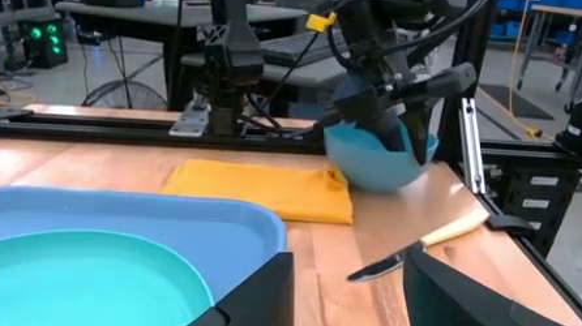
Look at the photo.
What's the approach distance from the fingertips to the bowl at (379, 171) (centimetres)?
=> 40.4cm
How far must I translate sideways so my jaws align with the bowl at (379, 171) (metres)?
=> 0.078m to the right
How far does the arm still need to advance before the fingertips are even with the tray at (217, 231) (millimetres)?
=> 309mm
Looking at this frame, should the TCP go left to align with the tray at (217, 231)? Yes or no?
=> Yes
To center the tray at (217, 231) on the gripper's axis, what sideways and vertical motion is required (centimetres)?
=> 10.5cm to the left and 13.8cm down
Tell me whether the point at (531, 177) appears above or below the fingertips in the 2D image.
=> Above
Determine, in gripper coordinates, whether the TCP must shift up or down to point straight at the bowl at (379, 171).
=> Down
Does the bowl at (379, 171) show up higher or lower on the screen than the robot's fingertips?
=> Higher
